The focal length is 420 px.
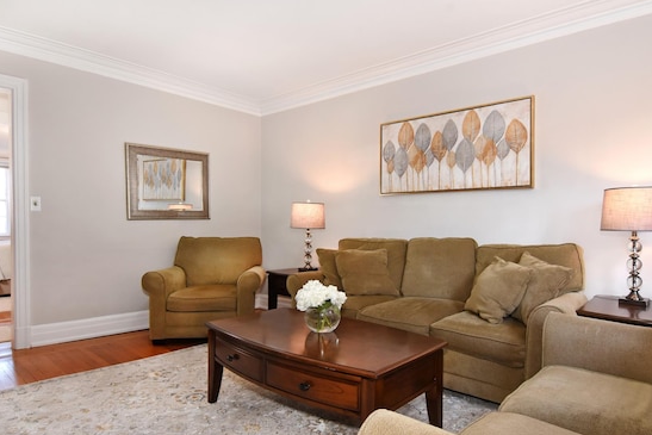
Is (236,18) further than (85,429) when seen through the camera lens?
Yes

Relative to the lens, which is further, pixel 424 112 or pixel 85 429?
pixel 424 112

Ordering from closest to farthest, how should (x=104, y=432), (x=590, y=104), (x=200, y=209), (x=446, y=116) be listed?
(x=104, y=432), (x=590, y=104), (x=446, y=116), (x=200, y=209)

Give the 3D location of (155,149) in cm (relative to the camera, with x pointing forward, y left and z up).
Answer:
(428, 172, 69)

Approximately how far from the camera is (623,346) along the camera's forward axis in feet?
5.40

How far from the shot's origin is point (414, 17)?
116 inches

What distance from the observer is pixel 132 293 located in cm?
413

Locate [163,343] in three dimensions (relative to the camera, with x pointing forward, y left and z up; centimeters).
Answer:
(364, 141, -110)

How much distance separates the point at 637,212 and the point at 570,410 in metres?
1.50

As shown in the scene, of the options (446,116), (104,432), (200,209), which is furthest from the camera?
(200,209)

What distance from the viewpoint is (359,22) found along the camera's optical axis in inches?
119

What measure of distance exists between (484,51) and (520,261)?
1.74m

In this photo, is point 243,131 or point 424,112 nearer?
point 424,112

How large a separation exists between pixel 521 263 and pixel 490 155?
3.29 ft

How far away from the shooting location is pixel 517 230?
316 centimetres

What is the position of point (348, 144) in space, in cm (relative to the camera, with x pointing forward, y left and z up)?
(430, -24, 75)

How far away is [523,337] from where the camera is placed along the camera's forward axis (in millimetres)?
2188

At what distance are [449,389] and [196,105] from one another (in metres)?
3.77

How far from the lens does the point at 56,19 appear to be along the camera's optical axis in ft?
10.2

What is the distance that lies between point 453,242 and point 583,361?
5.20ft

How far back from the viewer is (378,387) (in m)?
1.68

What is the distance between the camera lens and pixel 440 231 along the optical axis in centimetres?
359

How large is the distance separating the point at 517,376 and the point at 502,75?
2263 millimetres
